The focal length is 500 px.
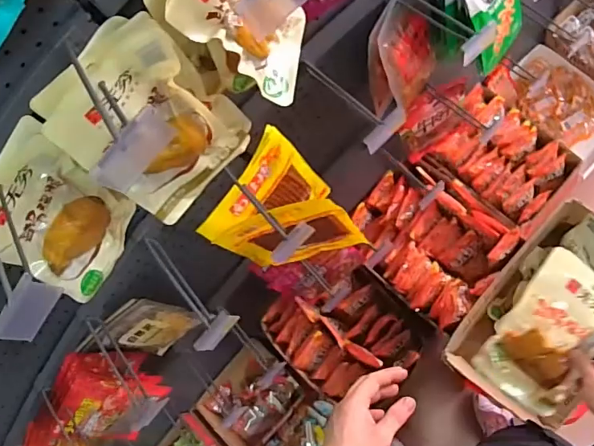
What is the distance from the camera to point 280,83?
530 mm

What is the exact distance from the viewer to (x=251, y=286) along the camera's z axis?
122.2cm

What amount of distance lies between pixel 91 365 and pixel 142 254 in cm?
20.3

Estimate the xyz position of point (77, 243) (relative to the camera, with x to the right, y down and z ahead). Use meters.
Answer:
(-0.262, 0.020, 0.537)

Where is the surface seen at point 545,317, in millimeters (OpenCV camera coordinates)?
(314, 122, 565)

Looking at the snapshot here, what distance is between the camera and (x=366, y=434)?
0.437 m

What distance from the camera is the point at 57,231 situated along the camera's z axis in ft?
1.667

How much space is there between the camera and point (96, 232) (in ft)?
1.836

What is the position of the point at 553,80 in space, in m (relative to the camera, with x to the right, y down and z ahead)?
(0.715, -0.429, 1.247)

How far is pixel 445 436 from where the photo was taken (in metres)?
1.239

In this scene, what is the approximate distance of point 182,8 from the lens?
41.7 cm

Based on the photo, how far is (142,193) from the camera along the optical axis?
1.753 ft

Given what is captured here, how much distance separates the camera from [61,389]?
25.88 inches

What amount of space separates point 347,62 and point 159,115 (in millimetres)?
435
